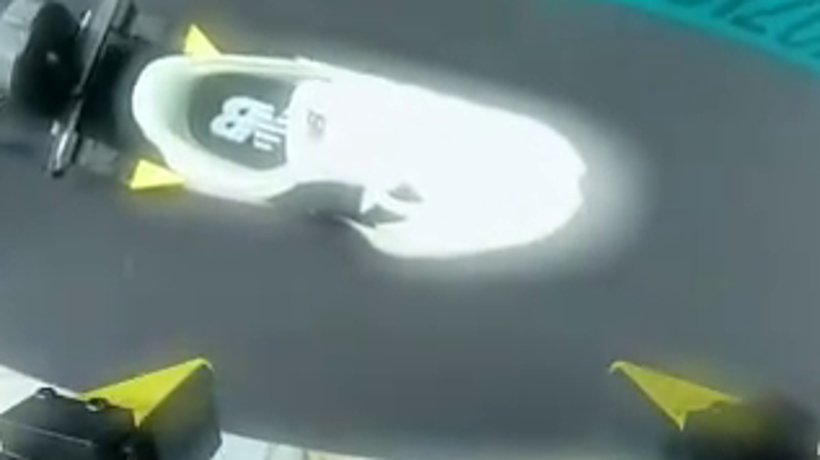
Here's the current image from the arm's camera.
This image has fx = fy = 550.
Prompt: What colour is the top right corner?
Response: The top right corner is teal.

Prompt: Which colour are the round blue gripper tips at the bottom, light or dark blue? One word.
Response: Yellow

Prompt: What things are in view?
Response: a shoe, gripper fingers, a dark surface, black hardware

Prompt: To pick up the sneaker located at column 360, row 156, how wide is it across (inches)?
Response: 3.5 in

